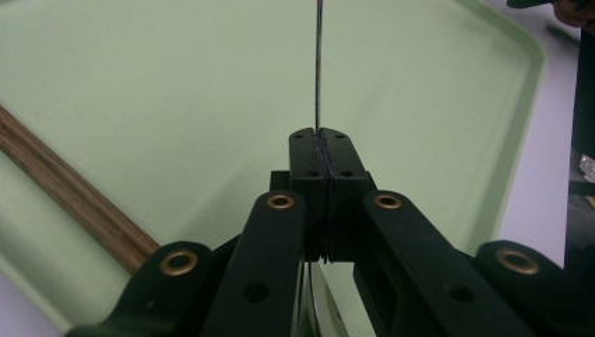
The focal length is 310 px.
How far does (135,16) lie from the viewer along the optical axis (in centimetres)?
17.4

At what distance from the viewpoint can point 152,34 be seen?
0.558 feet

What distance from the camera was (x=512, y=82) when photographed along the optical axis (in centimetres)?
26.0

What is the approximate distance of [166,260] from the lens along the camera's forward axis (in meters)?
0.062

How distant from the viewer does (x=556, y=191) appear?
202 millimetres

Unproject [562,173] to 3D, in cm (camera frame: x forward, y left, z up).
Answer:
(21.4, -18.7, -0.3)

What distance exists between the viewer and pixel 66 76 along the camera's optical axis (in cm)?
14.2

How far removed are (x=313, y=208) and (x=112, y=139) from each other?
0.101 metres

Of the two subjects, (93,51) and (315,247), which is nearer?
(315,247)

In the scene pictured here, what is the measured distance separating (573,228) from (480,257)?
0.654ft

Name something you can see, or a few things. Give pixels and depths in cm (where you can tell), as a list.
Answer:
- tray floor (174, 84): 15.7 cm
- utensil (317, 69)

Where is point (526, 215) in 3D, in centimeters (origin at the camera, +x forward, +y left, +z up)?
(18.2, -13.8, -2.8)

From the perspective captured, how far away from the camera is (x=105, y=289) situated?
105mm

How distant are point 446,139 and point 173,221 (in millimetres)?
169

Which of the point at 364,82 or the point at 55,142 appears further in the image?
the point at 364,82

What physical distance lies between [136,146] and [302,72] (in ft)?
0.347

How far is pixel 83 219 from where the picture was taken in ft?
0.359

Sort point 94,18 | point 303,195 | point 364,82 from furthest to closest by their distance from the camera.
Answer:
1. point 364,82
2. point 94,18
3. point 303,195
